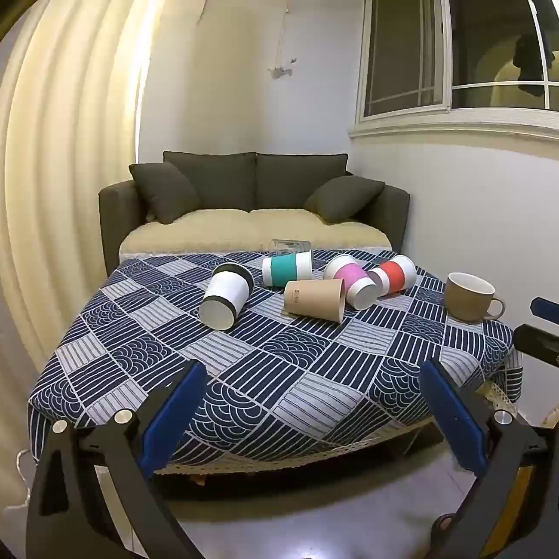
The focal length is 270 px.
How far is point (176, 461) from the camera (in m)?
0.22
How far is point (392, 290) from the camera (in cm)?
50.2
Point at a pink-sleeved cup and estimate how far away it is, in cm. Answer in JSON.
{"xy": [362, 290], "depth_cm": 43.1}
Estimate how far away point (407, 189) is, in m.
1.13
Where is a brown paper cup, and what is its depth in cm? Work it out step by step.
Pixel: (309, 297)
Edges: (314, 280), (314, 317)
Span in the image = 317 - 280 = 37 px
Actual span ~ 5.5 cm
Distance from the camera = focal length * actual span / span in the image = 270 * 5.5 / 37 = 40.1 cm
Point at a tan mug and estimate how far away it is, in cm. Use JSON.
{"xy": [469, 296], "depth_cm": 41.2}
